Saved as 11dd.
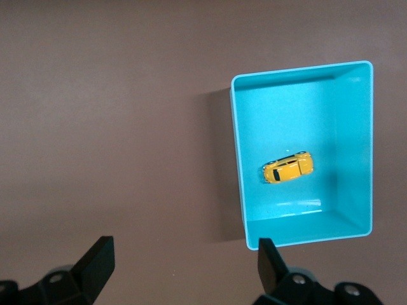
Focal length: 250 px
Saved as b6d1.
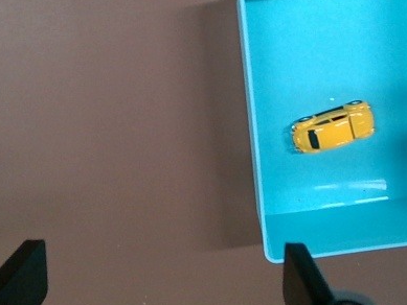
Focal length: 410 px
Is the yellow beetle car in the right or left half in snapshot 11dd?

right

